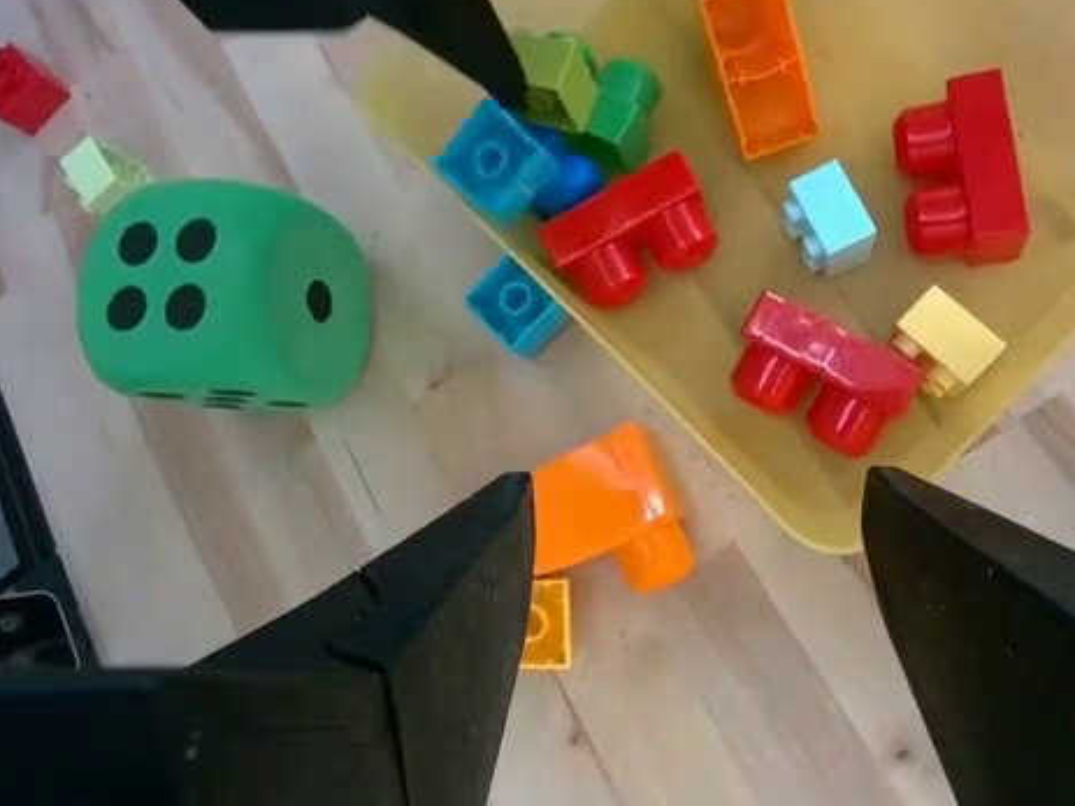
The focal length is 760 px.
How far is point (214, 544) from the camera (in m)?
0.340
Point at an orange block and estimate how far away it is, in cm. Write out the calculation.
Position in the image: (748, 12)
Opposite edges: (720, 75), (801, 55)
Size in the image = √((801 - 720)² + (75 - 55)²) = 83 px
Physical size ≈ 3.1 cm
Distance = focal length × physical size / size in the image = 760 × 3.1 / 83 = 28.4 cm
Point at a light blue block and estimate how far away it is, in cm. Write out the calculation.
Position in the image: (825, 217)
Opposite edges: (802, 175), (851, 267)
Size in the image = √((851 - 802)² + (267 - 175)²) = 104 px
Physical size ≈ 3.9 cm
Distance = focal length × physical size / size in the image = 760 × 3.9 / 104 = 28.5 cm
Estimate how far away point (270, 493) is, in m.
0.339
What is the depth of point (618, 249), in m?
0.294
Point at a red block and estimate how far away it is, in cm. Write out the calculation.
Position in the image: (955, 133)
Opposite edges: (946, 101), (974, 263)
Size in the image = √((974 - 946)² + (263 - 101)²) = 164 px
Physical size ≈ 6.0 cm
Distance = focal length × physical size / size in the image = 760 × 6.0 / 164 = 27.8 cm
